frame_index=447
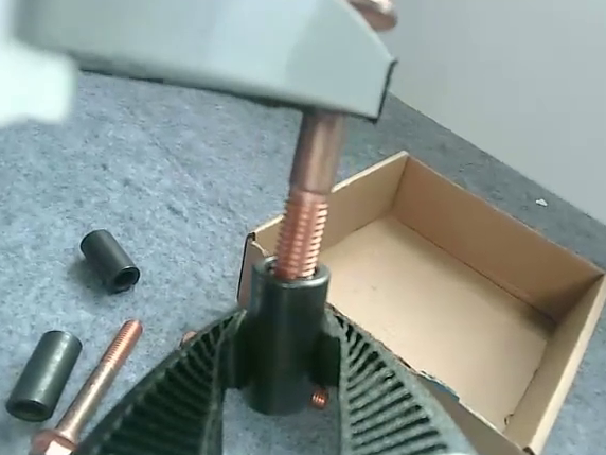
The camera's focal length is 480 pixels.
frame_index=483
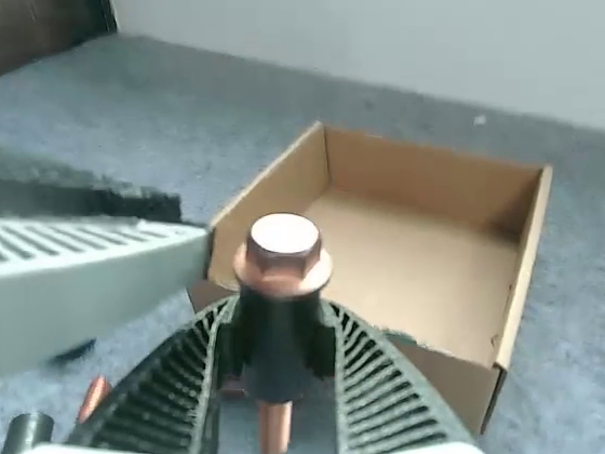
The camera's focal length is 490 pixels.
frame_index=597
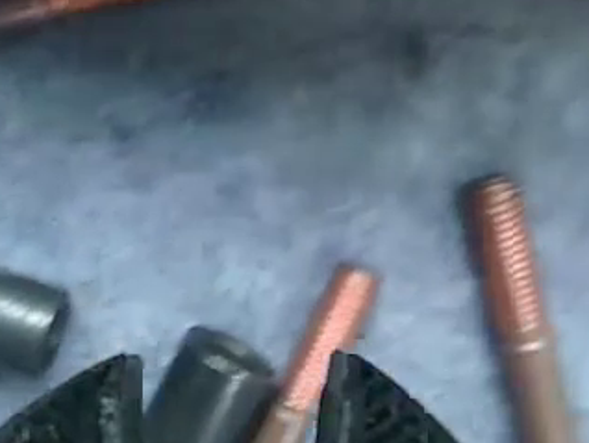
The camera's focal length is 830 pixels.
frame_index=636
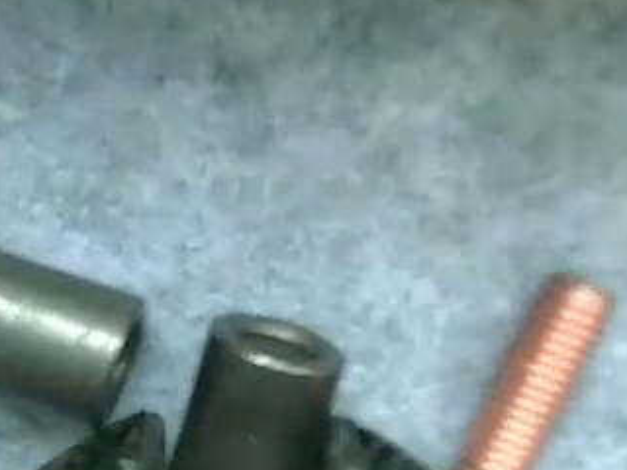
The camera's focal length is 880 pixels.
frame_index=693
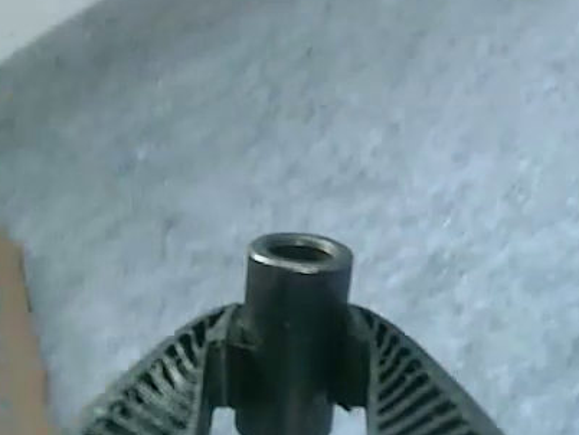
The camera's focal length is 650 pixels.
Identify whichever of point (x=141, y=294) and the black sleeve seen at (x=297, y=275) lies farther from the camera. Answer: point (x=141, y=294)
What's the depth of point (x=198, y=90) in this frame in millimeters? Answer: 323 mm
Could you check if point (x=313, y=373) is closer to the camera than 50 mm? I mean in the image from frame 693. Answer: no
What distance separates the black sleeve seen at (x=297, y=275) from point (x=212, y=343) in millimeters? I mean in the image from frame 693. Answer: 19 mm
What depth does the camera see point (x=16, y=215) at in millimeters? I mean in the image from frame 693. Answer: 330 mm
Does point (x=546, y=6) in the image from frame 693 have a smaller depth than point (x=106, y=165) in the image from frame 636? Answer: no
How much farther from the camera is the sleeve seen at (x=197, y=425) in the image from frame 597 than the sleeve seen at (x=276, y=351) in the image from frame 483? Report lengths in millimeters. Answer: 32 mm
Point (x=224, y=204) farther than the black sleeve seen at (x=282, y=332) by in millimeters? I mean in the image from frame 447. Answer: 224 mm
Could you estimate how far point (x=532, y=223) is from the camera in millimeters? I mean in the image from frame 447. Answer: 398 mm
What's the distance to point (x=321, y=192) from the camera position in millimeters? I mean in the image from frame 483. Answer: 352 mm
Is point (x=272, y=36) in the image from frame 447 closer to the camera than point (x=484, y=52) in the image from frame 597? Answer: yes
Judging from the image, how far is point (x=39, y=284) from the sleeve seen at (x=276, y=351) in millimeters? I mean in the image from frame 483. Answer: 53 mm
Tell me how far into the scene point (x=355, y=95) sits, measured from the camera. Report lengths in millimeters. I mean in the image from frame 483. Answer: 484 mm
